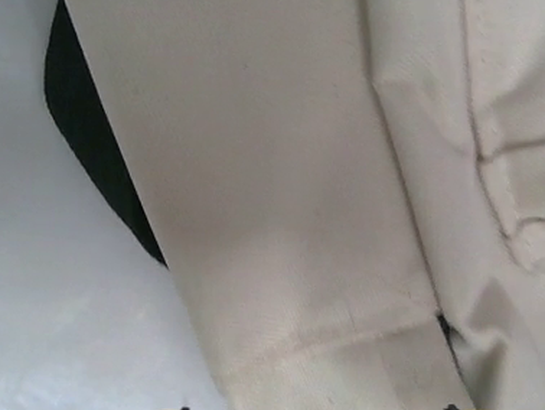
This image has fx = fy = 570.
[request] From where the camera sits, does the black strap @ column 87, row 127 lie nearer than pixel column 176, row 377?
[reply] Yep.
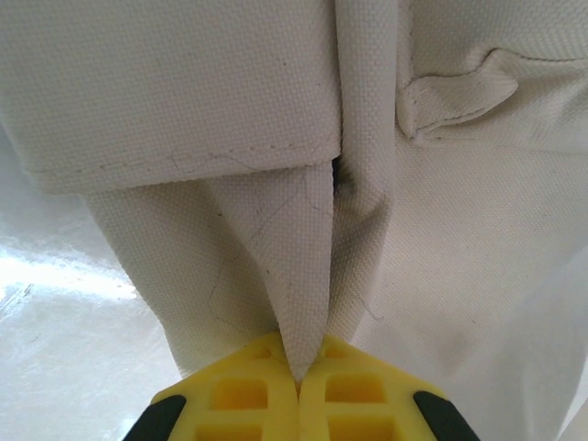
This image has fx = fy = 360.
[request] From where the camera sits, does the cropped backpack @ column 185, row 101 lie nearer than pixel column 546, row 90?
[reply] Yep.
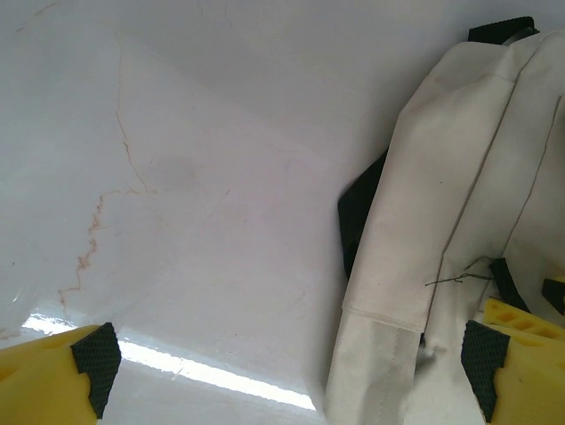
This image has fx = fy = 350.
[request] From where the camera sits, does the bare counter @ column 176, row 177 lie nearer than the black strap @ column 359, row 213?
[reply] Yep.
